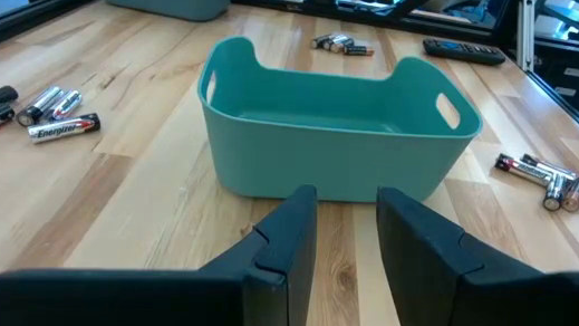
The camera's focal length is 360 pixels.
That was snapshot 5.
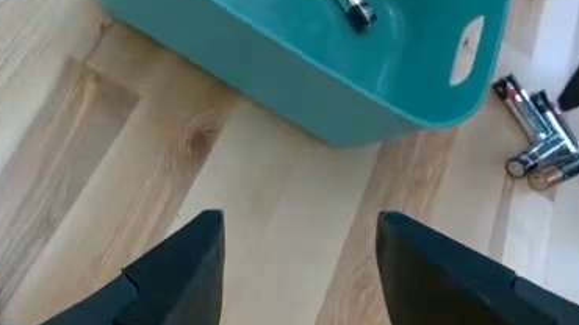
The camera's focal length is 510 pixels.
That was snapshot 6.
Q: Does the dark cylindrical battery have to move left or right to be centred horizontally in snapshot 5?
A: right
